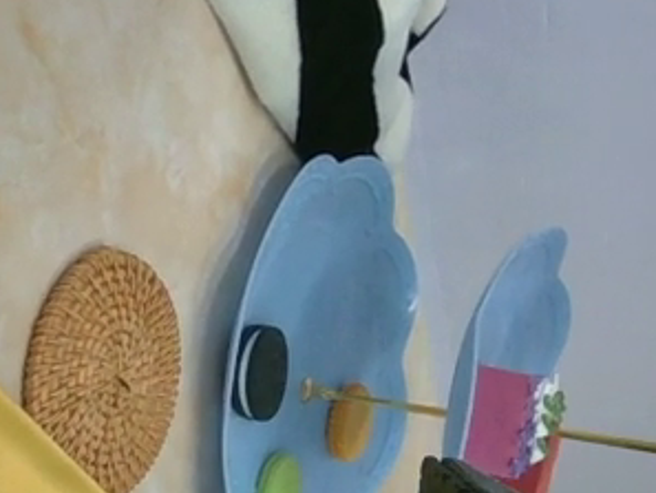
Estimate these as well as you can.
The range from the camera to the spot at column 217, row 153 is 43.2 cm.
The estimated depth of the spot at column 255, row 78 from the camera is 44.6 cm.
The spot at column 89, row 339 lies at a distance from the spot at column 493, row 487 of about 23.5 cm.
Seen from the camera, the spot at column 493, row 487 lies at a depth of 13.0 cm.
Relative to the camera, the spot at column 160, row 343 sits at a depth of 38.6 cm.
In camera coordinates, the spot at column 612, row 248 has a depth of 71.6 cm.
